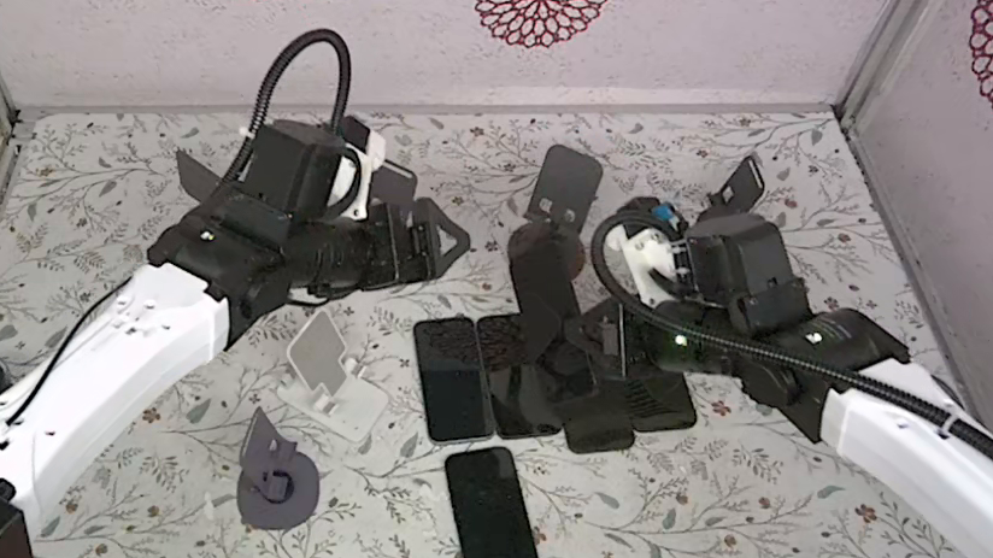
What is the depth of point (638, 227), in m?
0.739
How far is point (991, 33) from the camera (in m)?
1.019
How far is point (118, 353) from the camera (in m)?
0.515
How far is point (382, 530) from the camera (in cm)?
87.7
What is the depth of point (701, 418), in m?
0.953
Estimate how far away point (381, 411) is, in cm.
95.1
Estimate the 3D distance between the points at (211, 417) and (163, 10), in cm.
52.3
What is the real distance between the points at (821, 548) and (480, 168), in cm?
57.7
